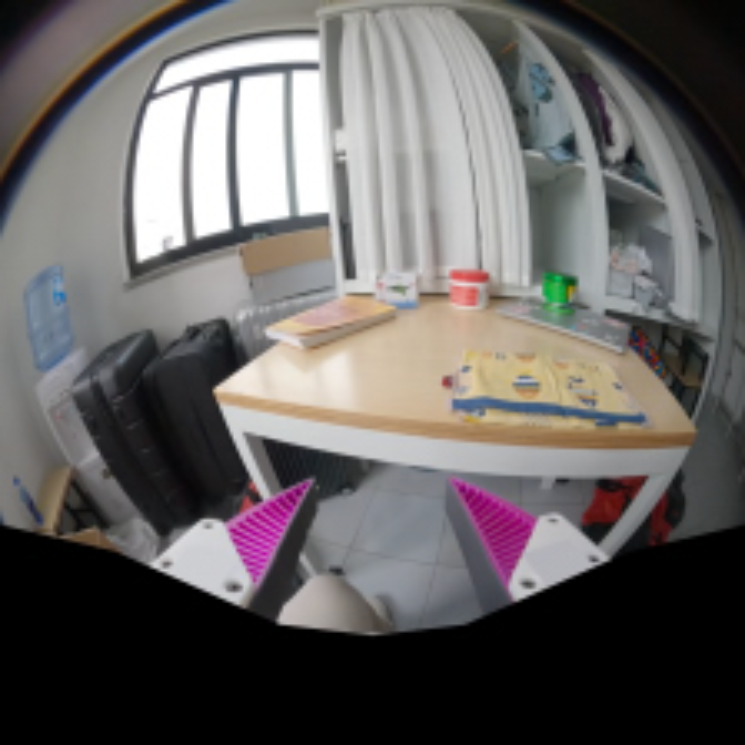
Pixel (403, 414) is 0.00 m above the table.
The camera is 0.18 m above the table.
